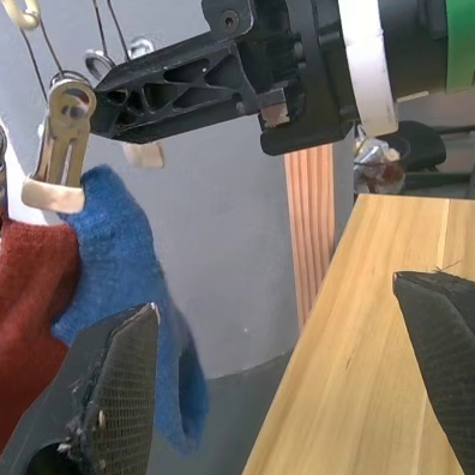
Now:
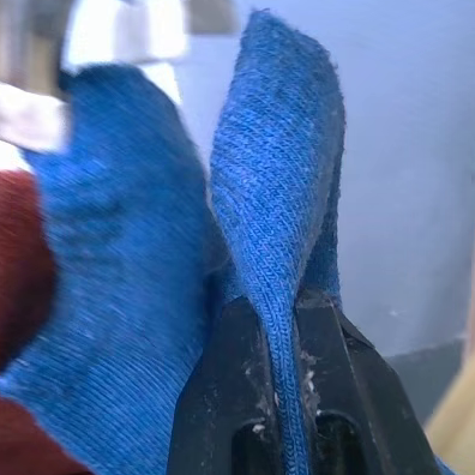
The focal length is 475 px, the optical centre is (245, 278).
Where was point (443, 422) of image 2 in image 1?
[287, 387]
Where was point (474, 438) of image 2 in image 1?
[307, 390]
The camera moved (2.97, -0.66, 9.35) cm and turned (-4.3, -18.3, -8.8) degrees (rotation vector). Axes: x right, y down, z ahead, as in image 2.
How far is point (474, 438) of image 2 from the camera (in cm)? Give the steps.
Same point in image 1: (307, 390)
Lens distortion: small
With the camera's turn undone = (307, 390) rotated by (4.3, 18.3, 8.8) degrees = (453, 382)
Parallax in y = 382 - 438 = -56 px
Pixels from centre = 382 - 278 = 104 px
Depth = (focal length * move down - pixels from centre * move ahead) / parallax = (475 * (-0.66) - 104 * 9.35) / (-56) = (-313.5 - 972.4) / (-56) = -1285.9 / (-56) = 23.0 cm
